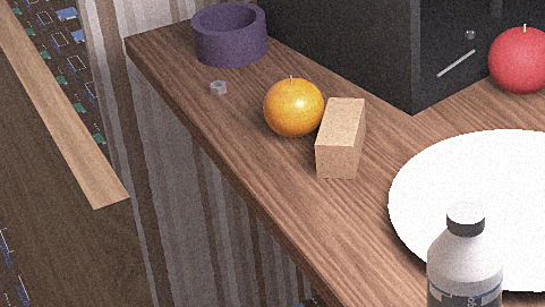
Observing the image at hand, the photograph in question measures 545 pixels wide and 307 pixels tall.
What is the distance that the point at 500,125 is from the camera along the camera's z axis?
108.1 centimetres

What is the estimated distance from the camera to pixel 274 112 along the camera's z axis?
1.06 m

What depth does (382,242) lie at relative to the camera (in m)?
0.93

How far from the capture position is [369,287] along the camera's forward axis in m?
0.89

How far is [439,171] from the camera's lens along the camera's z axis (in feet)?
3.29

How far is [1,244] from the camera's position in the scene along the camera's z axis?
91.99 inches

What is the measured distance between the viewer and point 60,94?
0.61m
